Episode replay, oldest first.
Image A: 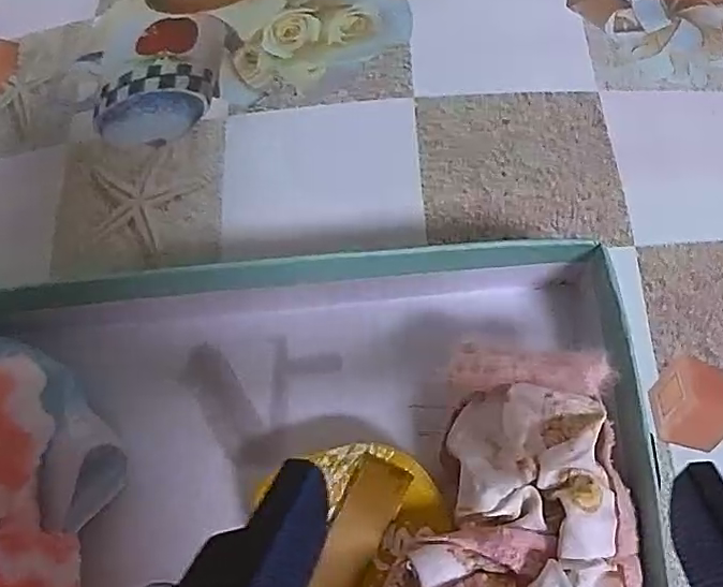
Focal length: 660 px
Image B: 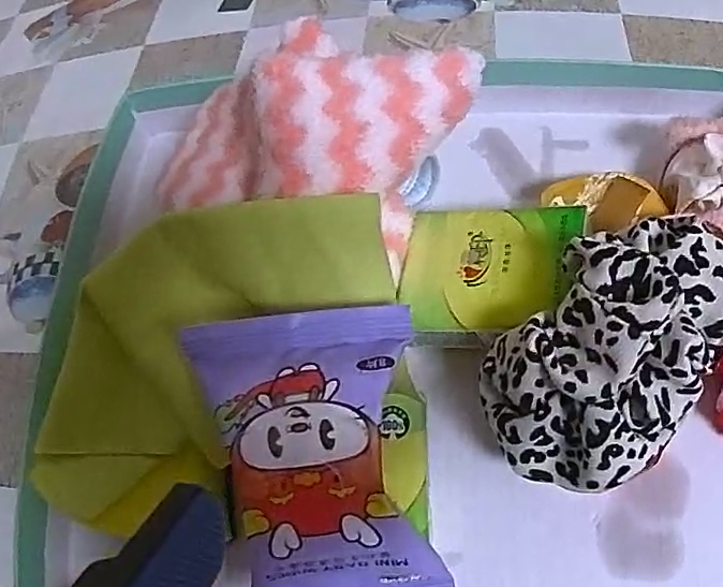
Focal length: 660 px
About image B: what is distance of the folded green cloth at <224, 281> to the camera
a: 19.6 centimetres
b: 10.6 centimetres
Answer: a
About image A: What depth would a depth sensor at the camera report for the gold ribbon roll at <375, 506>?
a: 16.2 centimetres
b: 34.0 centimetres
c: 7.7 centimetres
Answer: a
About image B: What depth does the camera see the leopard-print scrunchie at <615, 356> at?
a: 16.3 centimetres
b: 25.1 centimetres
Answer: a
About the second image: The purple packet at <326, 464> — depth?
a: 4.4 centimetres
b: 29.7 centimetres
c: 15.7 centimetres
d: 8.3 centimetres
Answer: c
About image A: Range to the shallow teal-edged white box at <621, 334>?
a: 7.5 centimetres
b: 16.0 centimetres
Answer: b
